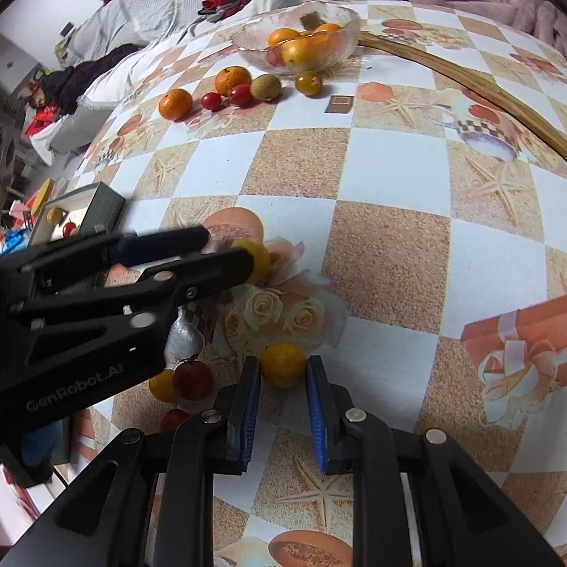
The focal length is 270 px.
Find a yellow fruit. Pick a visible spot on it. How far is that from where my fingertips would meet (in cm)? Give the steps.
Where the fingertips would meet: at (283, 371), depth ≈ 12.9 cm
Yellow fruit: at (281, 361), depth ≈ 11.6 cm
Forward = object depth − fingertip depth = 11.6 − 12.9 = -1.3 cm
Right of the fingertips ≈ -0.1 cm
Down from the fingertips ≈ -0.8 cm
Total distance = √(forward² + right² + down²) = √((-1.3)² + (-0.1)² + (-0.8)²) = 1.5 cm
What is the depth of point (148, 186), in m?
0.212
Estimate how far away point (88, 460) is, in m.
0.168
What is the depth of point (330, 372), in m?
0.125
